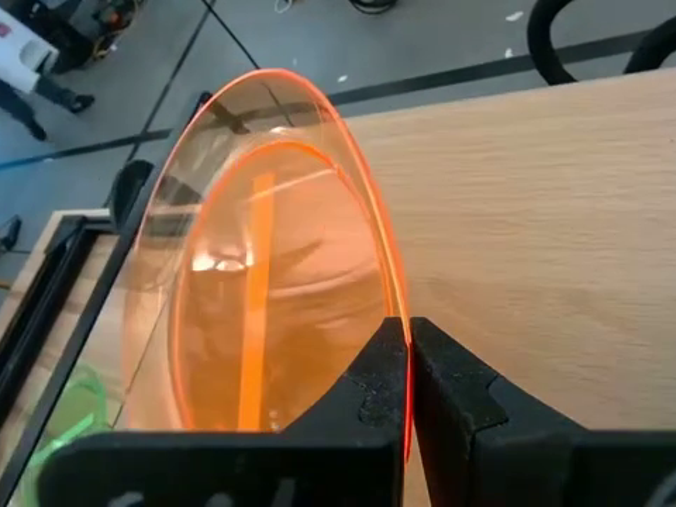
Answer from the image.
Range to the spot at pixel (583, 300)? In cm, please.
12.2
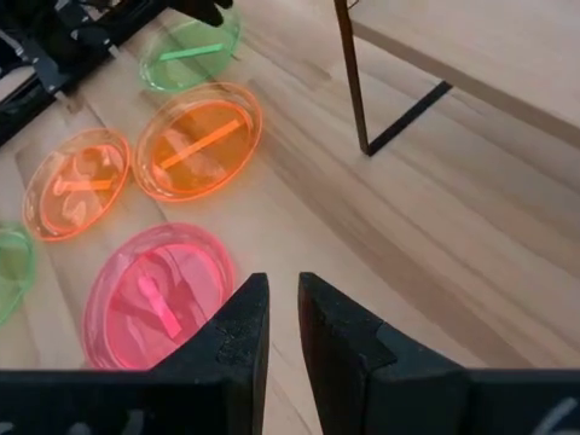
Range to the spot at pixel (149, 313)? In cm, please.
34.9
